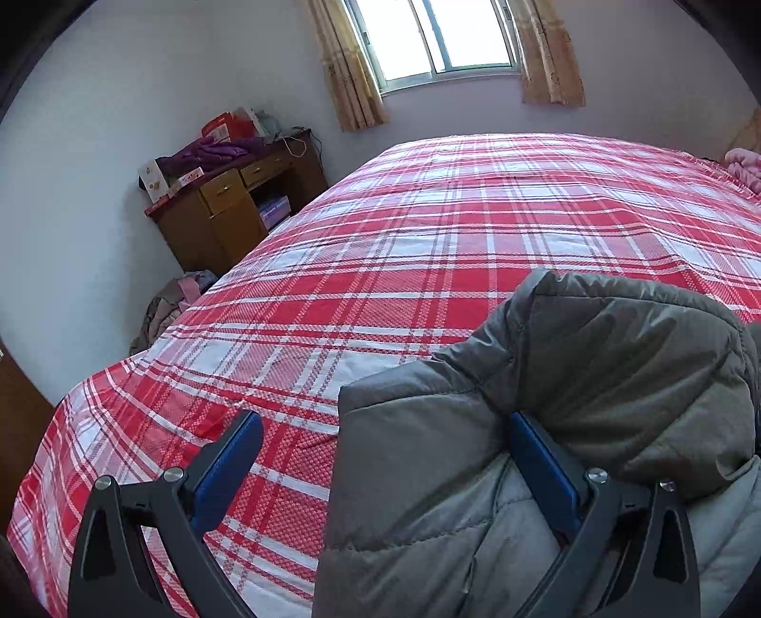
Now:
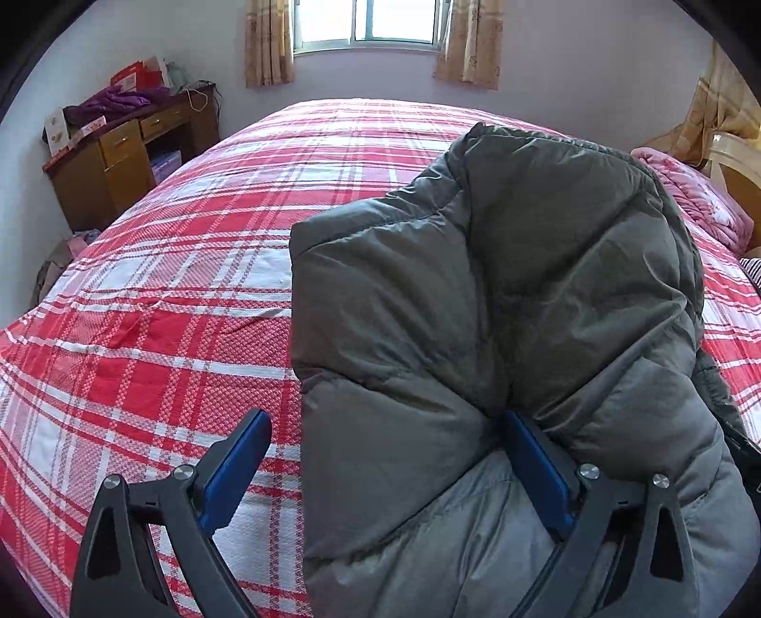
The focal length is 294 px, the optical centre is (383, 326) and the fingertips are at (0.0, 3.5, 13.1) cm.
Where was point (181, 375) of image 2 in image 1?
[257, 482]
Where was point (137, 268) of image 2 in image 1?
[225, 354]
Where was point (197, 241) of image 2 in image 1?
[283, 332]
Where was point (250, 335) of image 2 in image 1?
[324, 455]
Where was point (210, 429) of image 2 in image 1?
[276, 537]
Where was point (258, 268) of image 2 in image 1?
[340, 375]
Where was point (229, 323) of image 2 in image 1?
[305, 437]
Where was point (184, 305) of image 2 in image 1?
[265, 408]
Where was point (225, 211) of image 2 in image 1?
[312, 296]
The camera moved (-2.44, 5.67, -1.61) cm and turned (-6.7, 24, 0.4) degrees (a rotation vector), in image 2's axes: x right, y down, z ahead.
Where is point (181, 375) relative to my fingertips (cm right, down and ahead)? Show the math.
Match in image 1: (257, 482)
Lens distortion: too large to triangulate
Depth ≈ 13.8 cm
Right of the camera ≈ -11.6 cm
Down from the camera ≈ 2.8 cm
Offset = (right, down, depth) - fingertips = (-11.6, 2.8, 13.8) - (0.0, 3.5, 13.1) = (-11.6, -0.7, 0.7) cm
If I closed now, would that point be between the fingertips? no
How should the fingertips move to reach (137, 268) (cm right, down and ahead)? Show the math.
Match in image 1: (225, 354)
Lens distortion: too large to triangulate
Depth ≈ 19.6 cm
Right of the camera ≈ -22.8 cm
Down from the camera ≈ -5.4 cm
Offset = (right, down, depth) - fingertips = (-22.8, -5.4, 19.6) - (0.0, 3.5, 13.1) = (-22.8, -8.9, 6.5) cm
If I closed now, would that point be between the fingertips? no
